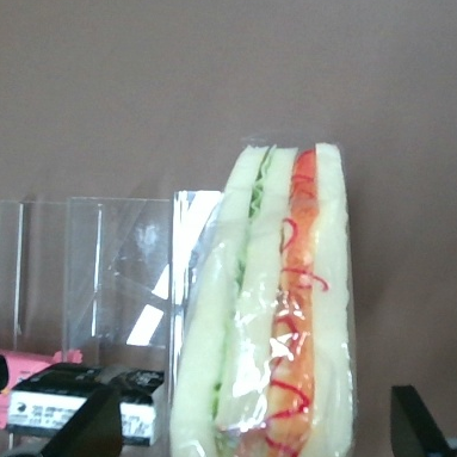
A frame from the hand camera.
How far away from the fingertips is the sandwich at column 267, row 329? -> Close to 3 centimetres.
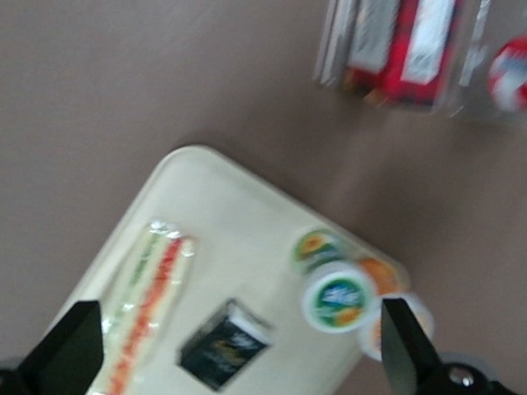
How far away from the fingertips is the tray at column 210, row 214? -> Close to 27 centimetres.
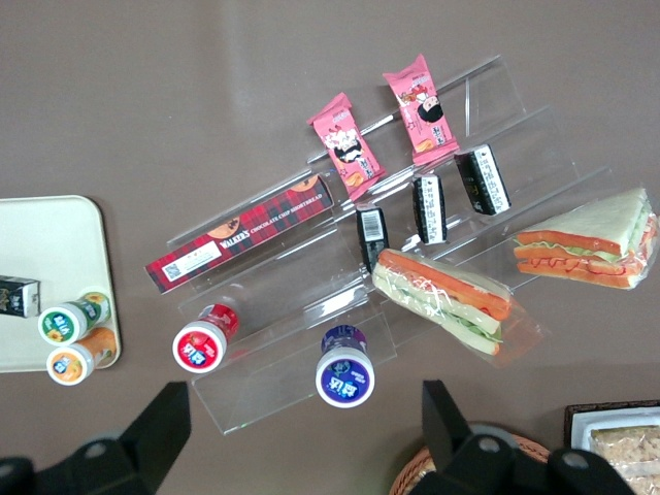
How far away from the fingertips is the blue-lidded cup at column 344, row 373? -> Close to 22 centimetres.
